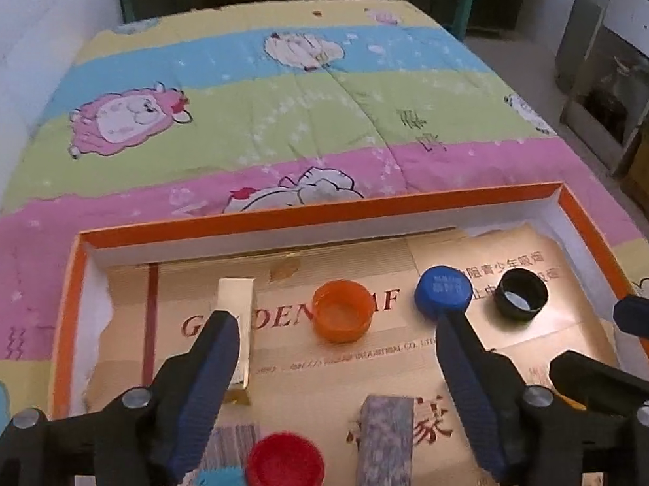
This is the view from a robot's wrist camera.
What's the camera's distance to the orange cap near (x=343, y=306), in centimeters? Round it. about 20 centimeters
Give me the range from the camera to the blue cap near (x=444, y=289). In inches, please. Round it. about 8 inches
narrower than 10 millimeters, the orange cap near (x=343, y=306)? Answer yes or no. no
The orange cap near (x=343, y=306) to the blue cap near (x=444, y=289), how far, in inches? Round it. about 2 inches
